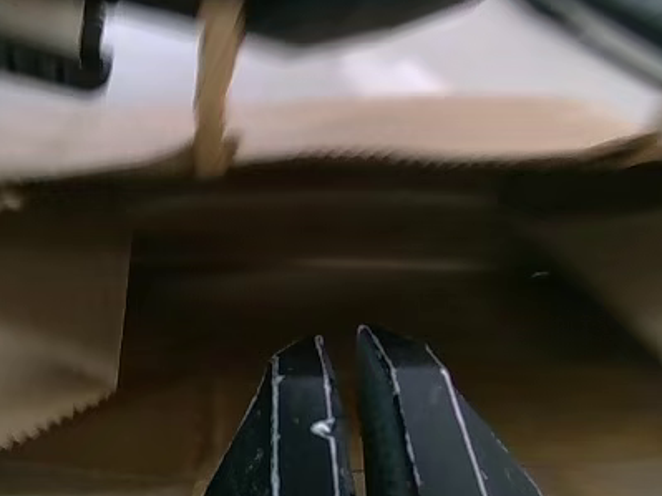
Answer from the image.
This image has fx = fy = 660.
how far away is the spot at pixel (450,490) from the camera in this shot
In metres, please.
Approx. 0.062 m.

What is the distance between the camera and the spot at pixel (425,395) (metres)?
Approx. 0.073 m.

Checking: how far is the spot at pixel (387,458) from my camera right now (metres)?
Approx. 0.068 m.

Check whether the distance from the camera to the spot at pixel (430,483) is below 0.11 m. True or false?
True.

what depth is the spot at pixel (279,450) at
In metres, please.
Approx. 0.065 m.

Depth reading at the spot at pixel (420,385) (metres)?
Approx. 0.074 m.

